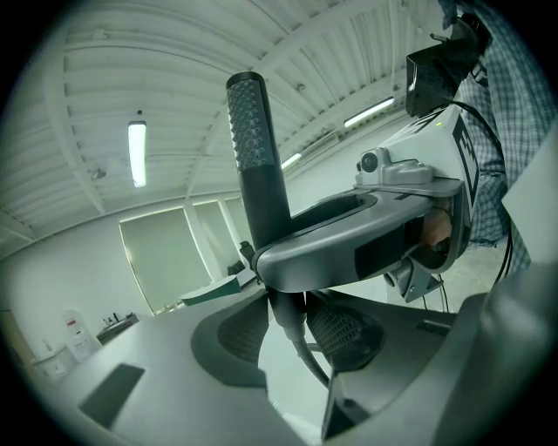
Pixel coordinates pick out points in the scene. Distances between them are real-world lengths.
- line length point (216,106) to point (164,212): 271 cm
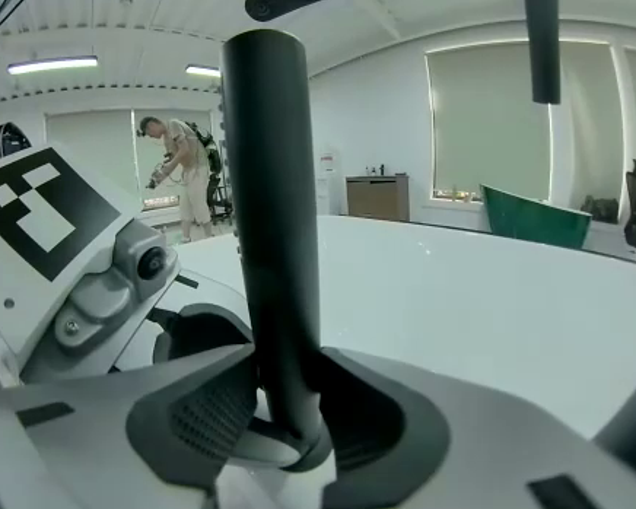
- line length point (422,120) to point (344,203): 190 cm
